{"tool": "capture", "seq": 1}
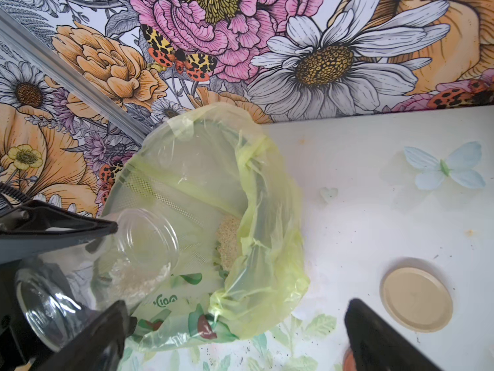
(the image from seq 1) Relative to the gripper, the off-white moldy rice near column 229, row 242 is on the left.
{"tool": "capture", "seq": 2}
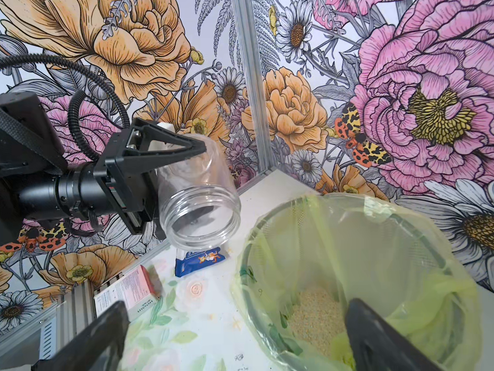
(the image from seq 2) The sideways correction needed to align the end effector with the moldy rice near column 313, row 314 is 14.8 cm to the right.
